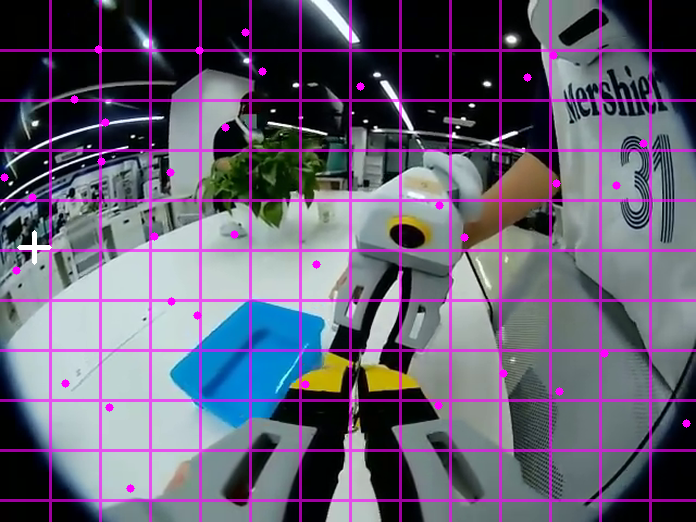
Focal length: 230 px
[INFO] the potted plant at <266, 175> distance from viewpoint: 50.7 cm
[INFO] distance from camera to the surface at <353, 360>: 14.9 cm
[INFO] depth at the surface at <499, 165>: 460.5 cm
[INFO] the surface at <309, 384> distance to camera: 8.7 cm
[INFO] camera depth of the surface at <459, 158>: 13.6 cm
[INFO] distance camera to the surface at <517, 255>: 279.9 cm
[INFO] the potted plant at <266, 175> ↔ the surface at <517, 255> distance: 352.9 cm
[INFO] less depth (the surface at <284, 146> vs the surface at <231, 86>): The surface at <284, 146>
